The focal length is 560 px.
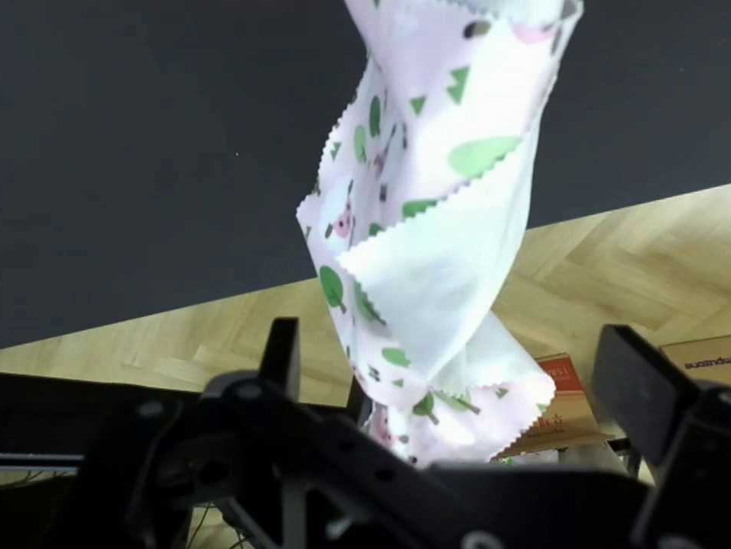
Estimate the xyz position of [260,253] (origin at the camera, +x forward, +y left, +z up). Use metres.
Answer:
(0.453, 0.086, 0.017)

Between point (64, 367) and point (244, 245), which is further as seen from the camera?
point (64, 367)

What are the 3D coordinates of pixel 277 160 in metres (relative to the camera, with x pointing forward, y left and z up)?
(0.397, 0.063, 0.081)

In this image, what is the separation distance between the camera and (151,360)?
170.1cm

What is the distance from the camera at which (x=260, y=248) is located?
1.475 ft

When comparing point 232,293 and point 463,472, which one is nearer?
point 463,472

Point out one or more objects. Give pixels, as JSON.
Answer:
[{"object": "green-printed white cloth", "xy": [435, 251]}]

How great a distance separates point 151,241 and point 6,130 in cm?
12.2

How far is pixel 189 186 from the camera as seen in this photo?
40.6cm

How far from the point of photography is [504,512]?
86 mm

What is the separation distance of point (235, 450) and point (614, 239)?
5.043 feet

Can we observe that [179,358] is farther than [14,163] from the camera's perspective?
Yes

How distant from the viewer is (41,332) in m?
0.498

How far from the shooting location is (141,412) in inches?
4.09

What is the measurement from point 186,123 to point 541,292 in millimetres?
1382

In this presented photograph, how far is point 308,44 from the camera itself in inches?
13.57

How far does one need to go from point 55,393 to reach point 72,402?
0.034ft

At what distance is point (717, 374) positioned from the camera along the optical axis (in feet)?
5.583
